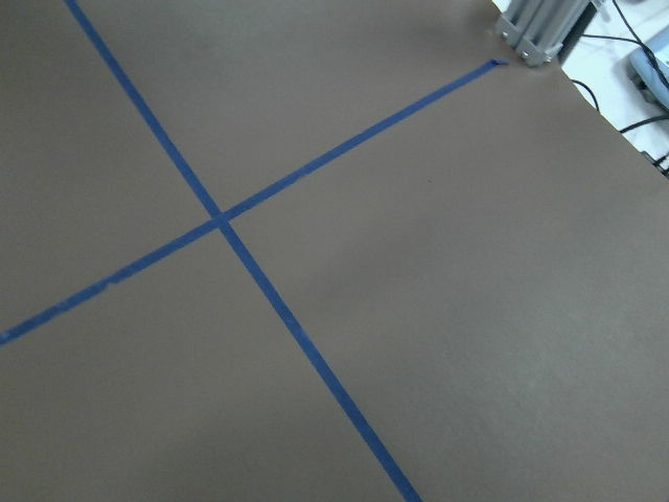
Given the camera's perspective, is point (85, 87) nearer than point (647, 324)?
No

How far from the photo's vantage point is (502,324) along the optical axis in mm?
412

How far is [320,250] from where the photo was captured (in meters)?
0.42

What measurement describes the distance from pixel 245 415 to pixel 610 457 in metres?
0.29

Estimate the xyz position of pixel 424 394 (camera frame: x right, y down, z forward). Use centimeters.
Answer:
(7.1, 11.5, 38.3)

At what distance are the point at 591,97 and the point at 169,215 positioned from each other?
22.67 inches

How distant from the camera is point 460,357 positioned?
39.8cm

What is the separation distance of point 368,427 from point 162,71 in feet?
1.26

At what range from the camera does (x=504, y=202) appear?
0.46m

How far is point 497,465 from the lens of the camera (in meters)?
0.37

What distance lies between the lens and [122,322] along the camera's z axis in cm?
37.9

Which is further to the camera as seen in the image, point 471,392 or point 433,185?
point 433,185

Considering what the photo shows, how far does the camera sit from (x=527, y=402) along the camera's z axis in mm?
389

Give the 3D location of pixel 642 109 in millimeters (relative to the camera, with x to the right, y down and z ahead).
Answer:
(422, -193, 662)

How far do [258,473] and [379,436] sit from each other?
93mm

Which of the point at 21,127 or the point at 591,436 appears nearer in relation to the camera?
the point at 591,436

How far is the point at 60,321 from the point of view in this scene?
1.228ft

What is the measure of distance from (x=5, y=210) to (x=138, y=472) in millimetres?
243

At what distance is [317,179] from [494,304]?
194 millimetres

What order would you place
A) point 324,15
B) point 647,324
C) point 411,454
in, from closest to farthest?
point 411,454
point 647,324
point 324,15

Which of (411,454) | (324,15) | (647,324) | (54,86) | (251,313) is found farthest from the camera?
(324,15)

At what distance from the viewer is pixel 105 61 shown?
47.4cm

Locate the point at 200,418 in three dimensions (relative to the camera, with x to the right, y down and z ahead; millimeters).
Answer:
(-101, 126, 358)
